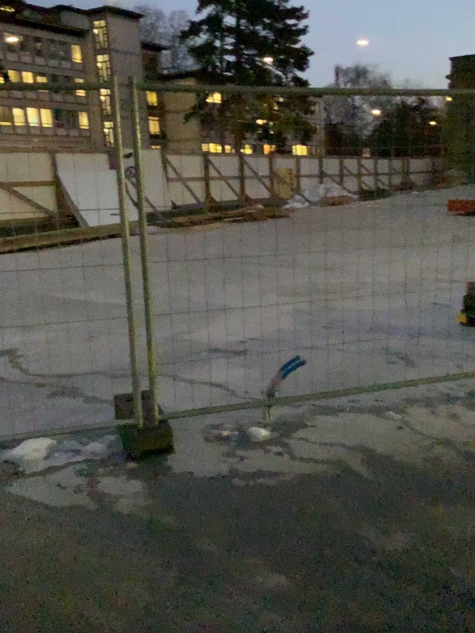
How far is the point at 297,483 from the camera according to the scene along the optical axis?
3054mm

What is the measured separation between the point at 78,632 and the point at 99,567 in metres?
0.34

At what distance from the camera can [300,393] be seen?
423 cm

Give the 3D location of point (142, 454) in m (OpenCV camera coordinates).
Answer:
(-0.51, 0.75, 3.38)

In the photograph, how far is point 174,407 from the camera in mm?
4000

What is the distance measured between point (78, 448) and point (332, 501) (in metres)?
1.42

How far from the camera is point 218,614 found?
221 cm

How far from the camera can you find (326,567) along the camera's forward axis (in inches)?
95.4

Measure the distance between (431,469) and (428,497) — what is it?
297 mm

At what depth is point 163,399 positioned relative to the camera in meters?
4.07

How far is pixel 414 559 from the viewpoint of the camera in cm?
245

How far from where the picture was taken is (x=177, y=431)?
12.1 ft

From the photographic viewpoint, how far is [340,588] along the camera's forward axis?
231 centimetres

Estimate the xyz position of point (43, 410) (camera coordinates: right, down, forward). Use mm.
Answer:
(-1163, 568, 3748)

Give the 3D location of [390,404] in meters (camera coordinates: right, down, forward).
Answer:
(0.99, 0.57, 3.99)

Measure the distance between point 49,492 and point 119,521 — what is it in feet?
1.52

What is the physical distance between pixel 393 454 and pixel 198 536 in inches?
47.9
